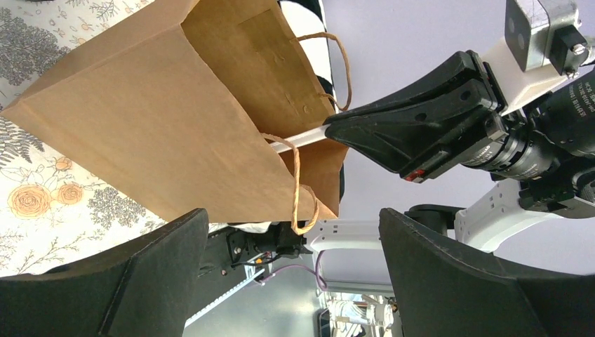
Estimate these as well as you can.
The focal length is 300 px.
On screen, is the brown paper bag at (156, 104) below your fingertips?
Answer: No.
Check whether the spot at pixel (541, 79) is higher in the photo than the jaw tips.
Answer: Yes.
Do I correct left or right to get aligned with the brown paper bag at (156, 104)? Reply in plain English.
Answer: Compared with the jaws, the brown paper bag at (156, 104) is off to the left.
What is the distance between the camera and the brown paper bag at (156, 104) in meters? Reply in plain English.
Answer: Looking through the camera, the brown paper bag at (156, 104) is about 0.249 m away.
